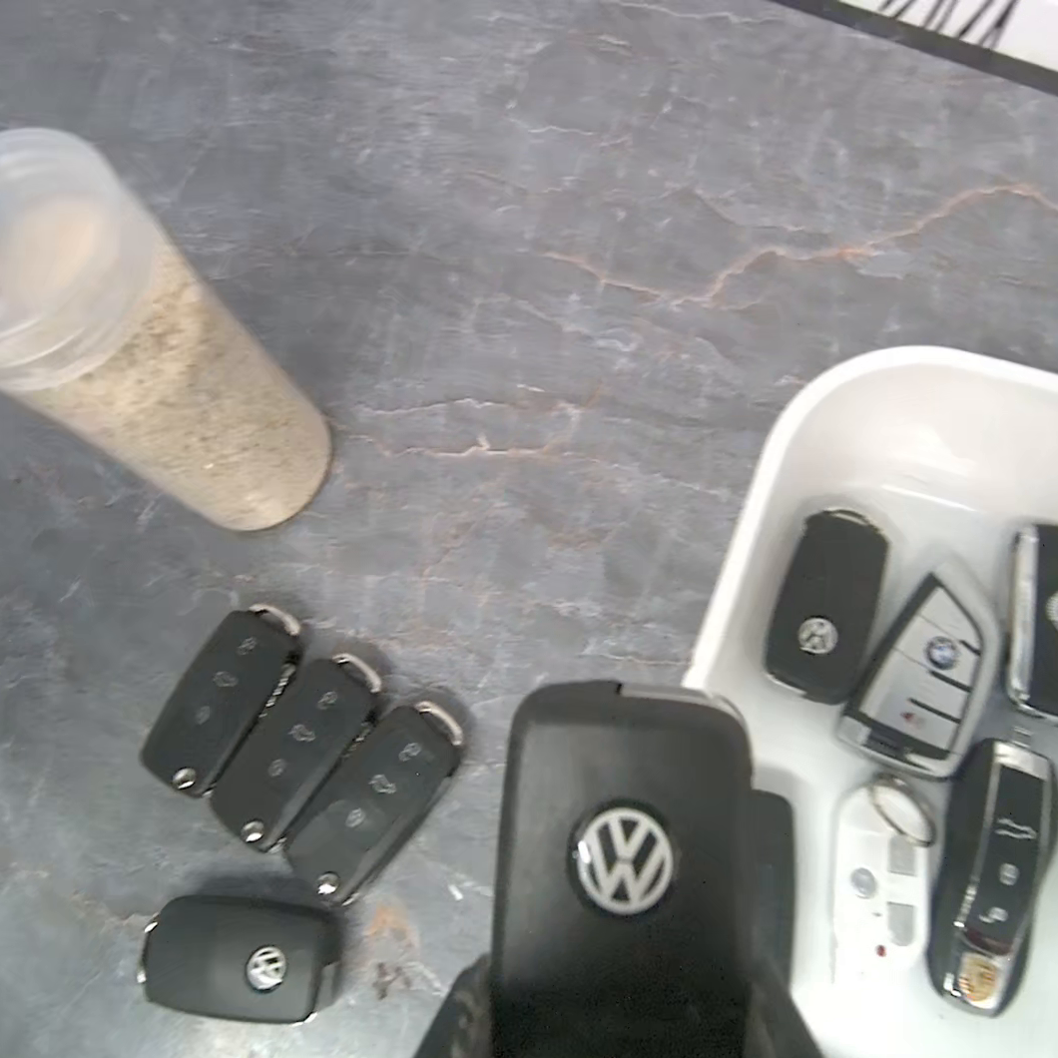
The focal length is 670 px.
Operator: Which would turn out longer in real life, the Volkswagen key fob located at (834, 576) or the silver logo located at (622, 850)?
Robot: Volkswagen key fob
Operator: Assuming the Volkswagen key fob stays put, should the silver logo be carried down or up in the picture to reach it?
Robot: up
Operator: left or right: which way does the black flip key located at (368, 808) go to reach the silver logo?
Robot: right
